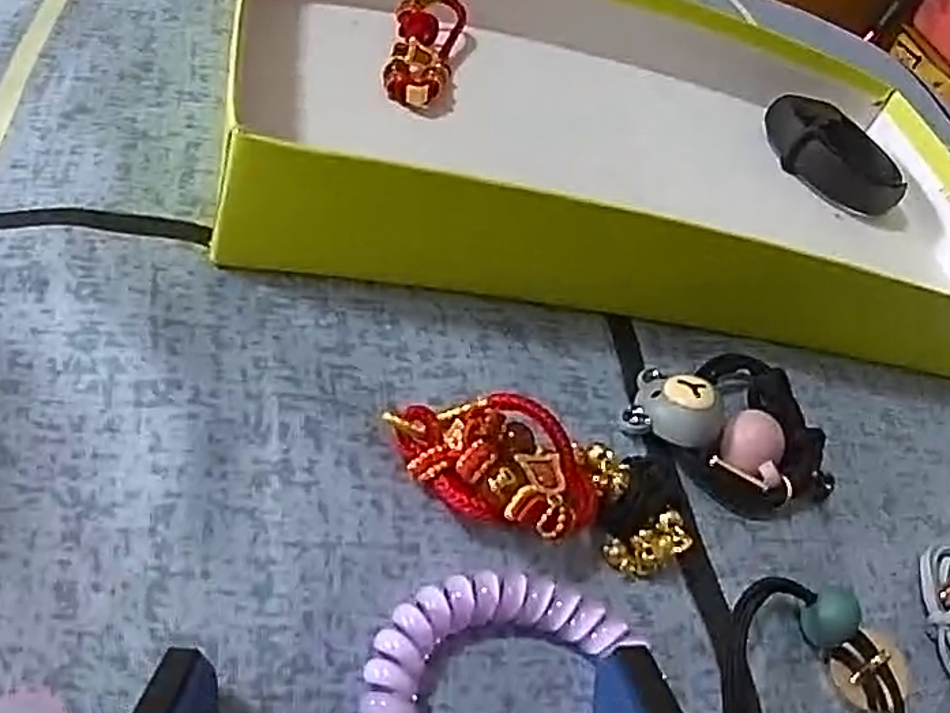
Reading the image from its right edge, does the red charm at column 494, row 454 come later than the teal bead at column 834, row 615? yes
Moving your eyes downward from the top of the picture, which do you hit first: the red charm or the teal bead at column 834, row 615? the red charm
If a visual-servo error is the teal bead at column 834, row 615's pixel position minus the red charm's, does the x part of that error point left or right? right
